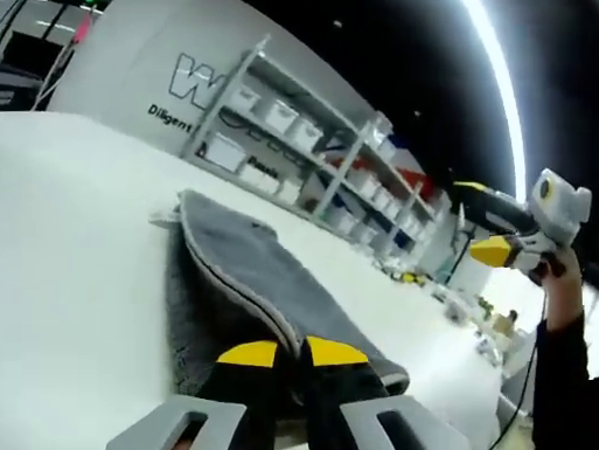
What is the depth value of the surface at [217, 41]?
1944 mm.
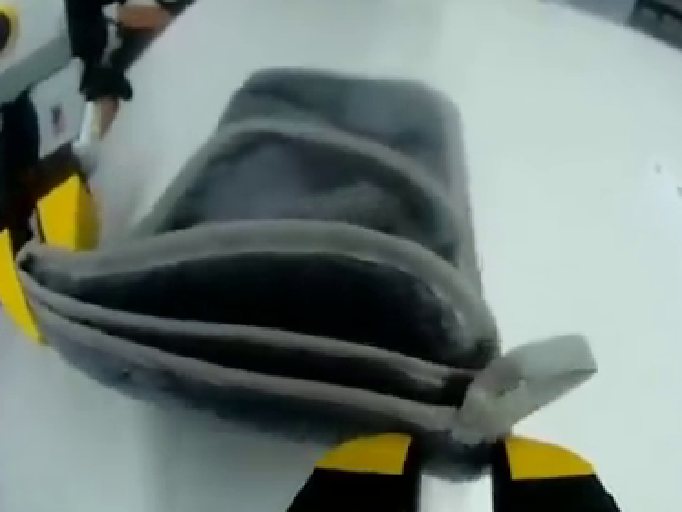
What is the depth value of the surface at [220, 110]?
314 mm.
